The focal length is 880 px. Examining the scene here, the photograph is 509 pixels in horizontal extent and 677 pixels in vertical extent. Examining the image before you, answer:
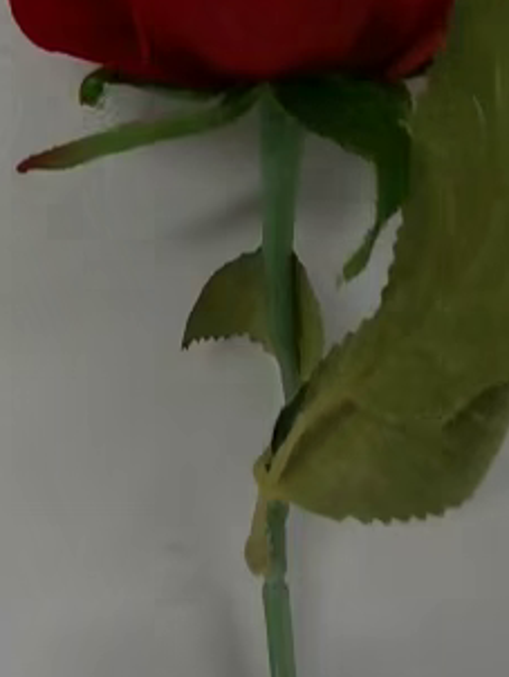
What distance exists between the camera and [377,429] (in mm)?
132

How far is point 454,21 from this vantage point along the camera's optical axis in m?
0.106

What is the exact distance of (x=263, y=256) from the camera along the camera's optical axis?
0.148 meters

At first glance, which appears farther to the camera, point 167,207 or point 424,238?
point 167,207

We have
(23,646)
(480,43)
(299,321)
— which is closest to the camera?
(480,43)

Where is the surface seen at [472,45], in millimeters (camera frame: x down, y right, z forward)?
(-35, 26, 103)

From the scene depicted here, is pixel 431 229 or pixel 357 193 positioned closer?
pixel 431 229

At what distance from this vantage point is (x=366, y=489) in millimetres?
138

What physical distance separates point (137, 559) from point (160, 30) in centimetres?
10.6

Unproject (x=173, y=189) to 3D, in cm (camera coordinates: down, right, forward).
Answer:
(-2.8, -1.5, 16.5)

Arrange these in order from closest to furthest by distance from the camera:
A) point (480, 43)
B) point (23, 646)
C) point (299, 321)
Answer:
1. point (480, 43)
2. point (299, 321)
3. point (23, 646)

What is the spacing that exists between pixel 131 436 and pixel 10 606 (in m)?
0.042

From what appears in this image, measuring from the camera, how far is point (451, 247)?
0.366ft

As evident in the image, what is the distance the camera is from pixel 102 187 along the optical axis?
0.537ft

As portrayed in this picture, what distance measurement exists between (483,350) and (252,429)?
2.75 inches

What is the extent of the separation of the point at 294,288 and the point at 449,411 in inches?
1.55

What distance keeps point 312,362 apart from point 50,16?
0.231ft

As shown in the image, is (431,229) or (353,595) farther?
(353,595)

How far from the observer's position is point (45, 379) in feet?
0.551

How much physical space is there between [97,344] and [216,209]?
0.112 feet

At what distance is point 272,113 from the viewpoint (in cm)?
13.5

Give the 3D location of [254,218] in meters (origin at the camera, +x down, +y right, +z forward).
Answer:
(-0.023, 0.000, 0.167)

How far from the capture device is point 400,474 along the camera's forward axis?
136mm
